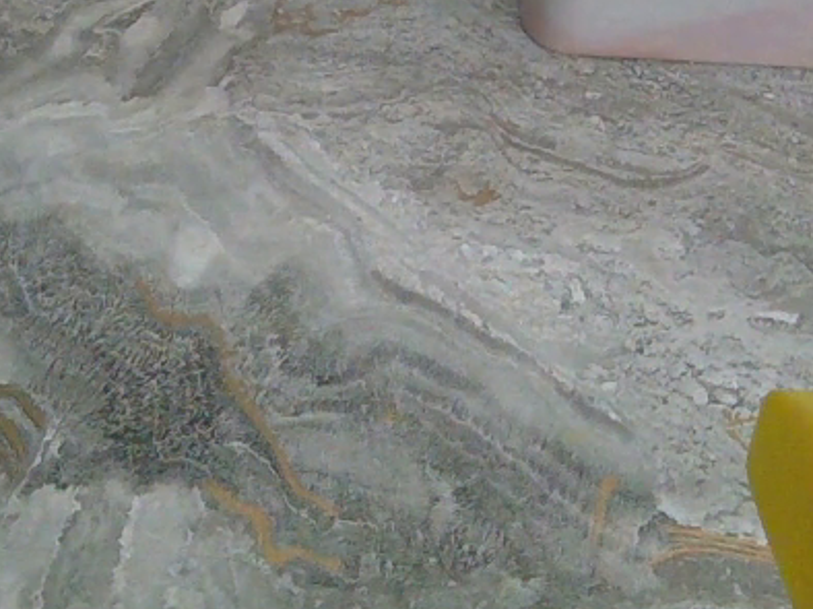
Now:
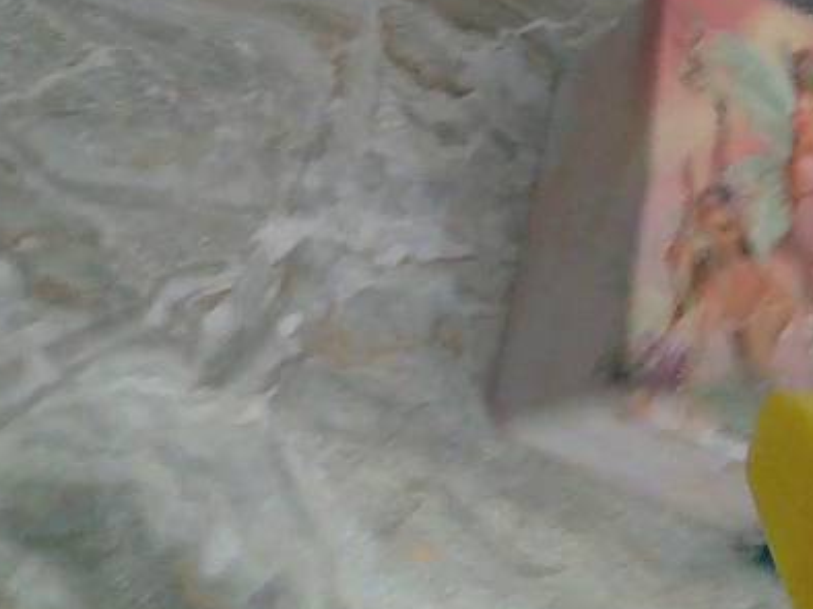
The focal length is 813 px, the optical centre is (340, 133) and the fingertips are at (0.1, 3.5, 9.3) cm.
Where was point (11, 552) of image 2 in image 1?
out of view
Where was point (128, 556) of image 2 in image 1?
[67, 287]
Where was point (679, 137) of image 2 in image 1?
out of view
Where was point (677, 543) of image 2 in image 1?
out of view
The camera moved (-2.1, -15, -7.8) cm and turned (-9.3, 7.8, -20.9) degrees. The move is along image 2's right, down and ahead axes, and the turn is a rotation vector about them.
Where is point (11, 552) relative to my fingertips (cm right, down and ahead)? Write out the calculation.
Match in image 1: out of view, so can't triangulate
Depth: about 23.5 cm
Right of the camera: about -9.6 cm
Down from the camera: about 12.3 cm
From the fingertips = (right, down, depth) - fingertips = (-9.6, 12.3, 23.5) - (0.1, 3.5, 9.3) = (-9.7, 8.8, 14.2) cm
Would closing now pinch that exact spot? no
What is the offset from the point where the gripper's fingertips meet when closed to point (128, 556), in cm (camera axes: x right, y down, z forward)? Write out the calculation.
Match in image 1: (67, 287)
Lens distortion: small
Without the rotation = (67, 287) rotated by (9.3, -7.8, 20.9) degrees = (-74, 28)
Shift in y = 28 - 556 = -528 px
Pixels from centre = 28 - 133 = -105 px
Depth = (focal length * move down - pixels from centre * move ahead) / shift = (813 * (-15) - (-105) * (-7.8)) / (-528) = (-12195 - 819) / (-528) = -13014 / (-528) = 24.6 cm
Right of the camera = (x - centre x) * depth / focal length = (128 - 340) * 24.6 / 813 = -6.4 cm
Down from the camera = (y - centre y) * depth / focal length = (556 - 133) * 24.6 / 813 = 12.8 cm
From the fingertips = (right, down, depth) - fingertips = (-6.4, 12.8, 24.6) - (0.1, 3.5, 9.3) = (-6.5, 9.3, 15.3) cm
Would closing now pinch that exact spot? no
